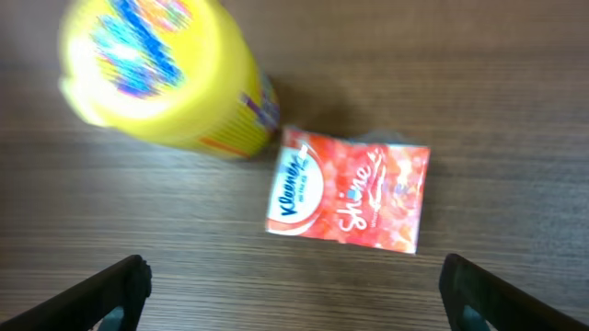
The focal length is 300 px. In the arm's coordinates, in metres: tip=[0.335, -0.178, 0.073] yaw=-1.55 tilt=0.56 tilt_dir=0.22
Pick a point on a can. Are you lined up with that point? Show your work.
Can: at (164, 81)
Spot straight below the gripper: (310, 236)
Gap right in the image ~ -0.037 m
Gap up in the image ~ 0.058 m
Image right, in the arm's axes = (cos(yaw), sin(yaw)) = (cos(-1.55), sin(-1.55)) = (0.021, -1.000)
Image up, in the arm's axes = (-sin(yaw), cos(yaw)) = (1.000, 0.021)
Move = gap right * image right + gap up * image up = -0.037 * (0.021, -1.000) + 0.058 * (1.000, 0.021) = (0.057, 0.038) m
New position = tip + move = (0.335, -0.178) + (0.057, 0.038) = (0.392, -0.140) m
Length of the move = sqrt(0.057**2 + 0.038**2) = 0.069 m
Lined up (within 0.02 m)? 0.069 >= 0.02, so no
